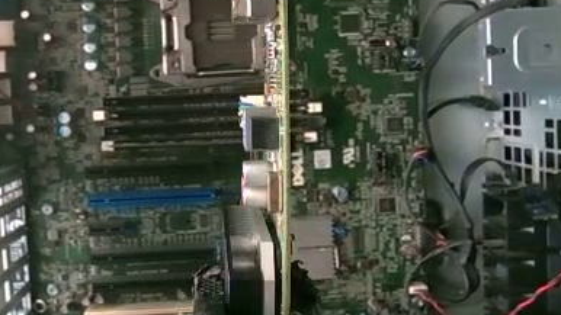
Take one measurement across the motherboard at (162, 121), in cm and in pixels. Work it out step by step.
Physical size ≈ 29.1 cm
Opposite edges: (4, 132), (414, 104)
Size in the image = √((414 − 4)² + (132 − 104)²) = 411 px
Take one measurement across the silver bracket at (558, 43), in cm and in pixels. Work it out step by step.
Physical size ≈ 4.6 cm
Opposite edges: (558, 7), (558, 86)
Size in the image = 86 − 7 = 79 px
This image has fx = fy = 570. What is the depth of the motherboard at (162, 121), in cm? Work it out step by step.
Distance from the camera = focal length × physical size ÷ size in the image = 570 × 29.1 ÷ 411 = 40.4 cm
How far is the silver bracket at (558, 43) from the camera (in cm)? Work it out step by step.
Distance from the camera = focal length × physical size ÷ size in the image = 570 × 4.6 ÷ 79 = 33.2 cm
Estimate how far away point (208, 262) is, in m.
0.411
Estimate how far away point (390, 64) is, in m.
0.412
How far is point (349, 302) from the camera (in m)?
0.416
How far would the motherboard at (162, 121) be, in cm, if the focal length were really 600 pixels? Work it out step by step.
Distance from the camera = focal length × physical size ÷ size in the image = 600 × 29.1 ÷ 411 = 42.5 cm
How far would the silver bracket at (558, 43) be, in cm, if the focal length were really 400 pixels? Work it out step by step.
Distance from the camera = focal length × physical size ÷ size in the image = 400 × 4.6 ÷ 79 = 23.3 cm
